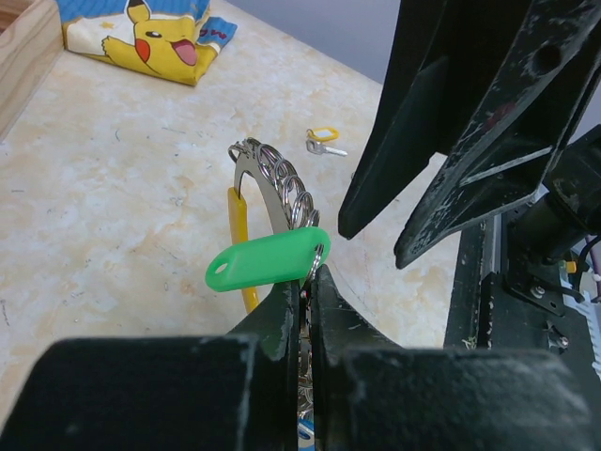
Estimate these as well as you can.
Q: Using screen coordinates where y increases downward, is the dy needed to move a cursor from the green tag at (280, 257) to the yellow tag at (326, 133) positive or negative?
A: negative
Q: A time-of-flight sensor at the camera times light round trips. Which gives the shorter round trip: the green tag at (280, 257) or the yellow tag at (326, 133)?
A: the green tag
